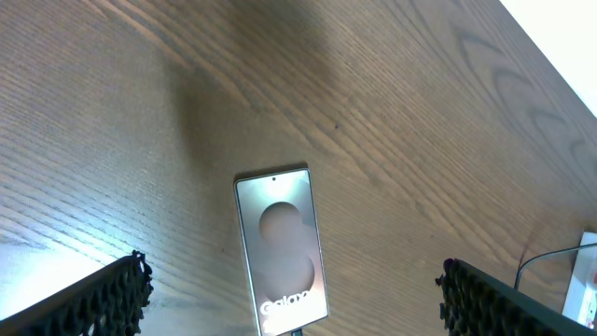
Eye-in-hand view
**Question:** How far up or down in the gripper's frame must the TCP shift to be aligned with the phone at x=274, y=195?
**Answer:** 8.2 cm down

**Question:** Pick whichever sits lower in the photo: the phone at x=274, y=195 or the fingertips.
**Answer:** The fingertips

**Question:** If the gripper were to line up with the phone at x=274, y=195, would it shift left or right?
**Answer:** Left

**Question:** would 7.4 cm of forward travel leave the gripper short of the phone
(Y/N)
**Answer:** Y

